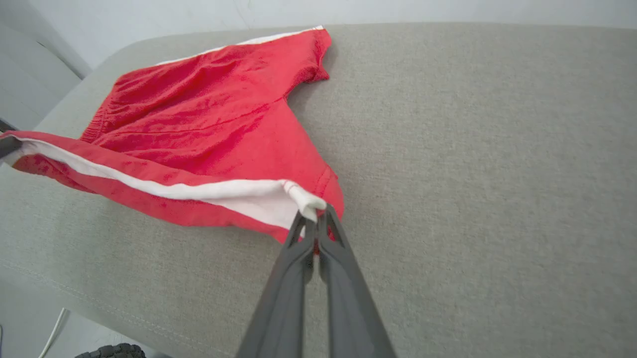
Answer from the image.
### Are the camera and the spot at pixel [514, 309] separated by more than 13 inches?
No.

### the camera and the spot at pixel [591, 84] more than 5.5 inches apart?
Yes.

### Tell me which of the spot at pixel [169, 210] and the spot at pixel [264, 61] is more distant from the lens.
spot at pixel [264, 61]

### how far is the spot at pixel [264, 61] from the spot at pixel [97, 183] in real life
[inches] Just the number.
8.9

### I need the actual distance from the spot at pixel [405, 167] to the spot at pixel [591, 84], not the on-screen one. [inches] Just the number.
9.3

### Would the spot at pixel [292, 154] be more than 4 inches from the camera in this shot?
Yes.

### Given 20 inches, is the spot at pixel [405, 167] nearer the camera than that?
Yes.

